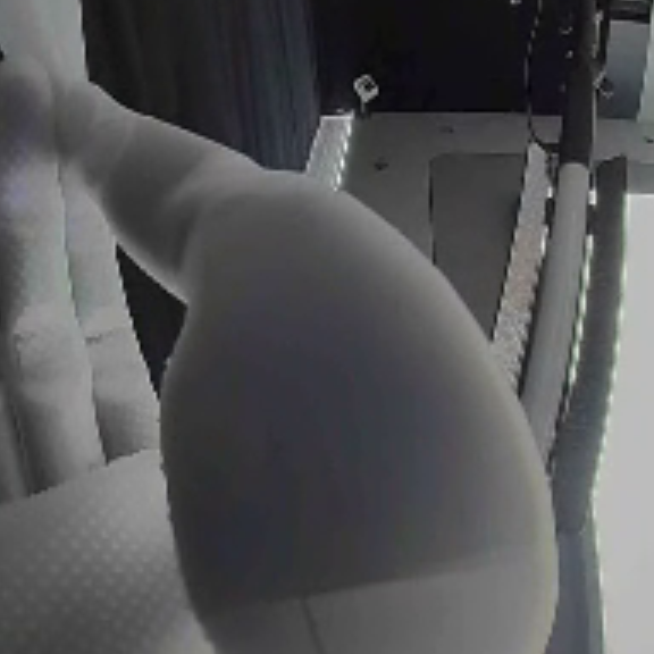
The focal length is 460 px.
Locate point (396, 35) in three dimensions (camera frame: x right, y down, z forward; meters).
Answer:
(0.533, -1.514, 2.835)

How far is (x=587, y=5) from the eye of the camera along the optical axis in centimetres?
59.4

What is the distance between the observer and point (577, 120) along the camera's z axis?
1.881ft

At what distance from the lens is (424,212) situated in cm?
252.7

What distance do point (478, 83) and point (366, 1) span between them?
0.877 metres

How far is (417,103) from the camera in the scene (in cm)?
312.3

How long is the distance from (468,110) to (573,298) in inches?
114.66

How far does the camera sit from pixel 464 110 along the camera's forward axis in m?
3.074

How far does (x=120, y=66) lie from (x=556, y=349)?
2.906ft

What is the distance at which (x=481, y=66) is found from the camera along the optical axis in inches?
112.34

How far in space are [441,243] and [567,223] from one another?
1.884 metres

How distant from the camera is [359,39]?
2889mm

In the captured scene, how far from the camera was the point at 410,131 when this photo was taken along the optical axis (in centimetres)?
300.5

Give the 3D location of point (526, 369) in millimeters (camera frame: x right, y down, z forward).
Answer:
(213, 39, 483)

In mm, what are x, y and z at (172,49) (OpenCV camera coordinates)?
(-380, -577, 1041)

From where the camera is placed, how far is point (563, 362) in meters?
0.473

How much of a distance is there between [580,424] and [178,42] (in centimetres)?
112.1

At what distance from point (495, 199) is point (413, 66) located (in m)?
0.996
